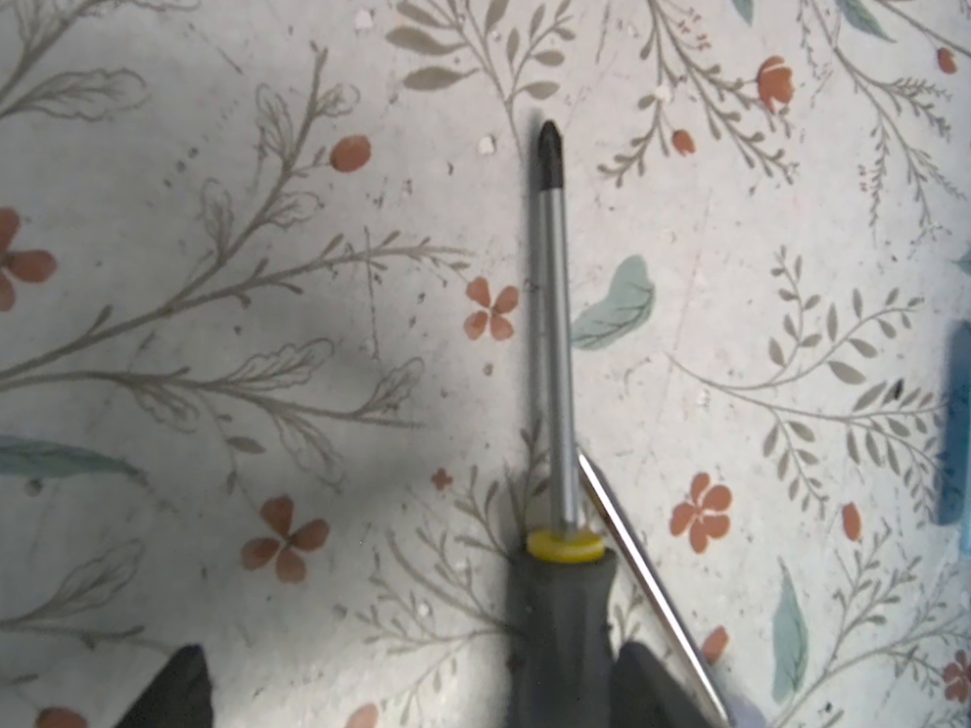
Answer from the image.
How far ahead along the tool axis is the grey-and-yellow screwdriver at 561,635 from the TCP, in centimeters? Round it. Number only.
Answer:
2
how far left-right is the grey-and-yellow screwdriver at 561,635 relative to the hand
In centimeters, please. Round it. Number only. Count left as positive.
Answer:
-3
